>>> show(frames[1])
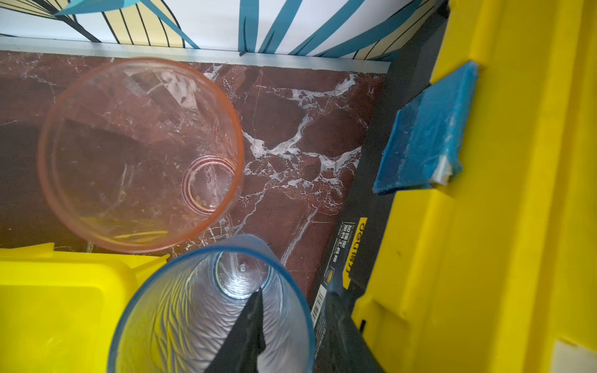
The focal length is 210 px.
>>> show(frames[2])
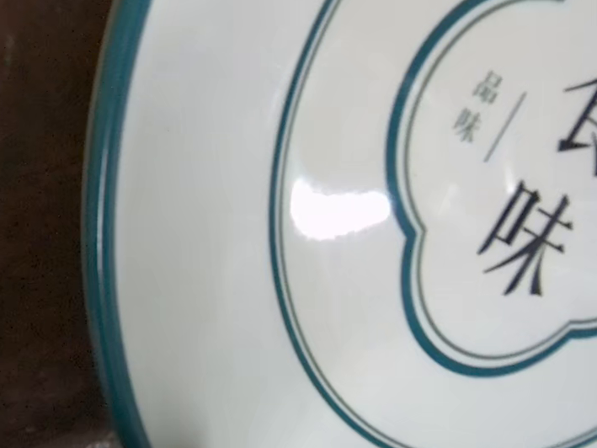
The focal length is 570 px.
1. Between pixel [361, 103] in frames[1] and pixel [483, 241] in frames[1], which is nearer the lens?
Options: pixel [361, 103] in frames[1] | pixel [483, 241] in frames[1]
pixel [483, 241] in frames[1]
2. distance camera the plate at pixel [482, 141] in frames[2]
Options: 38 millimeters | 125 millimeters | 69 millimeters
125 millimeters
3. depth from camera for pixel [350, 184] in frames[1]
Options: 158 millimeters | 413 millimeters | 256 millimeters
256 millimeters
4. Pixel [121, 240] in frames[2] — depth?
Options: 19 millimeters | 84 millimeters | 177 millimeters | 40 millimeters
84 millimeters
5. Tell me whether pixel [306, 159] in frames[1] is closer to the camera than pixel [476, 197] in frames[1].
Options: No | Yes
No
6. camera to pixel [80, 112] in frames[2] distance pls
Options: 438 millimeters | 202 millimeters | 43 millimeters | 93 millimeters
93 millimeters
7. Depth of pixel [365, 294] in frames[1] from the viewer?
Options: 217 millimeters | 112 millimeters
112 millimeters
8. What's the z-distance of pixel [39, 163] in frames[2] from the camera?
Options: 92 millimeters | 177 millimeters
92 millimeters
